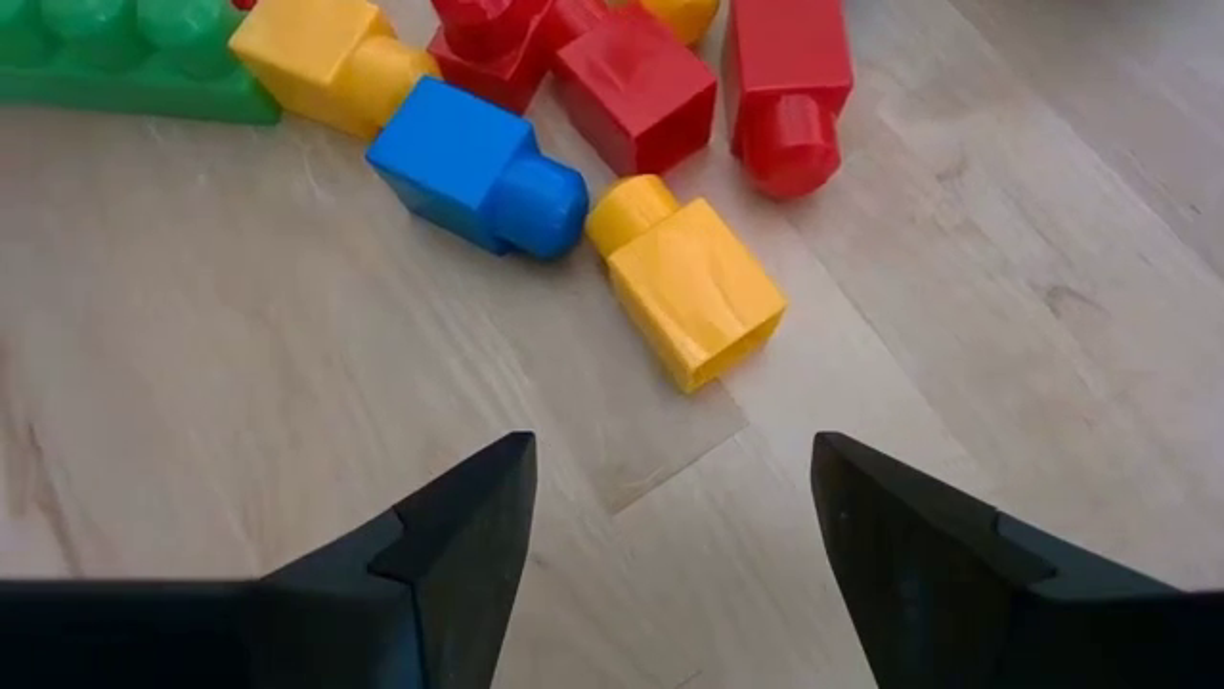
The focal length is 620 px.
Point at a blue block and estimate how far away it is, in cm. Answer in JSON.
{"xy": [465, 169], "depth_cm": 17.1}
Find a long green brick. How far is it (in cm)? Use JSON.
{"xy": [117, 56], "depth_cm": 19.6}
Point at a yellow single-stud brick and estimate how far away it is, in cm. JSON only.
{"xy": [702, 299], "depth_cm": 15.7}
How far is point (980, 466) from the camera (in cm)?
17.1
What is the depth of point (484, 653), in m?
0.080
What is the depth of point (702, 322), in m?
0.155
